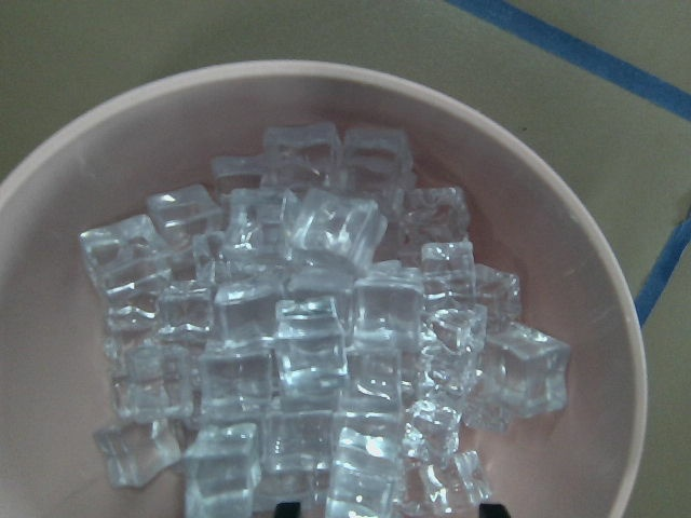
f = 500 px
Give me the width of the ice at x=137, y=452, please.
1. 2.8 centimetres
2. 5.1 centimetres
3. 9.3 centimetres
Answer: 1
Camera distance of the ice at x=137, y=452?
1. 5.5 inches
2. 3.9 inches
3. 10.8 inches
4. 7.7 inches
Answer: 4
